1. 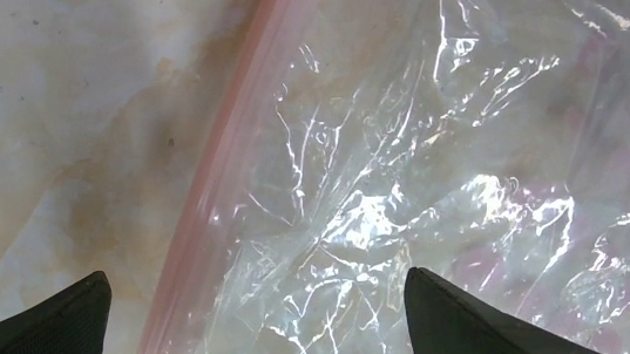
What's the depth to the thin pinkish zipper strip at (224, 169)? 19.2 centimetres.
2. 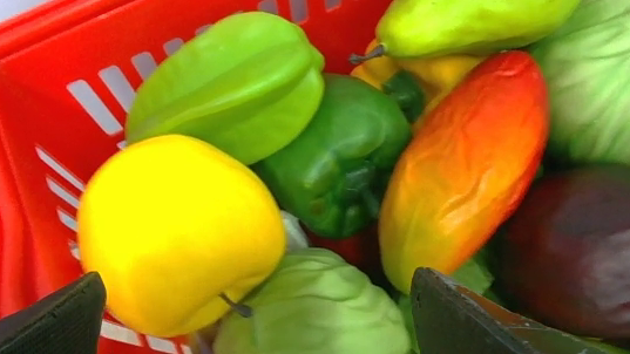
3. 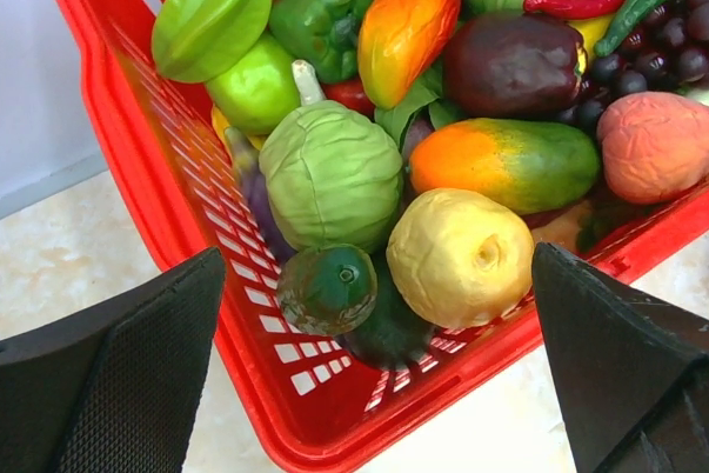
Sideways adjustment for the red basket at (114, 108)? 12.8 centimetres left.
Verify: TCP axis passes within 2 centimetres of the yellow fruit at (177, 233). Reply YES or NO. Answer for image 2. NO.
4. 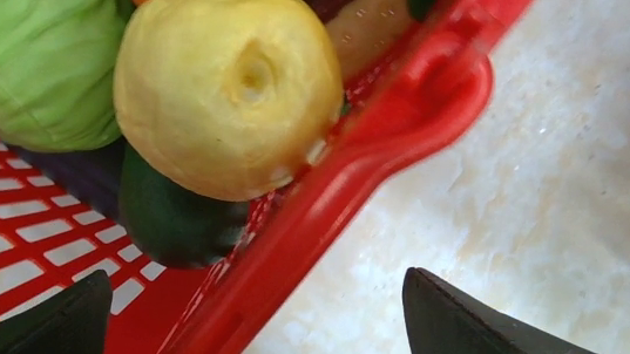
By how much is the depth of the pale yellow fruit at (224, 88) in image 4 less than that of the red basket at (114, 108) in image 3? 11.0 centimetres.
